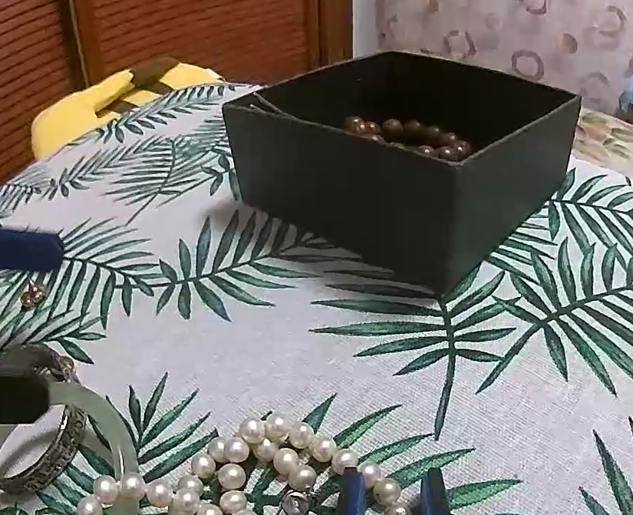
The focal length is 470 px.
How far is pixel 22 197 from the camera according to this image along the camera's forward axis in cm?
33.4

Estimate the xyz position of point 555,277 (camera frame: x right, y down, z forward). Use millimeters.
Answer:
(100, 5, 183)

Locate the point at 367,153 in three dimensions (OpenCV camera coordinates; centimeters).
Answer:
(1.7, -3.8, 16.9)

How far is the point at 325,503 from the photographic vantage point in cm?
11.8

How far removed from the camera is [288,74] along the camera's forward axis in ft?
4.363

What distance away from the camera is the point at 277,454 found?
0.128 metres

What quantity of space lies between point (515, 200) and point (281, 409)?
0.132 m

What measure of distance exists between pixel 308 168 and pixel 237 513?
0.136 metres

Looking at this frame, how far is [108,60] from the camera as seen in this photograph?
34.33 inches

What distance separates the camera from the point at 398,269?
0.190m

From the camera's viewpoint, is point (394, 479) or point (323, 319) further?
point (323, 319)

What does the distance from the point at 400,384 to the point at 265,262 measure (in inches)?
3.44

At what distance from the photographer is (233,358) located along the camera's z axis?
0.547 ft

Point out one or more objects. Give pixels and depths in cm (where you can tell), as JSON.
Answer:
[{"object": "silver bangle", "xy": [50, 457]}, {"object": "yellow plush toy", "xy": [124, 91], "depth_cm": 70.7}, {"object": "brown bead bracelet", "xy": [407, 135]}, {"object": "pearl necklace", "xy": [235, 513]}, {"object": "black box", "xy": [403, 190], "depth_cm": 16.6}, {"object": "small gold ring", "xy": [34, 296]}]

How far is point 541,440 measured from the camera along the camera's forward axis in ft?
0.407

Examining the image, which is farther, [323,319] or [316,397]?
[323,319]

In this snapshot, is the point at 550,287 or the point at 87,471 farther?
the point at 550,287

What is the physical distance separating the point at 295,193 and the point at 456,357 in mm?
104
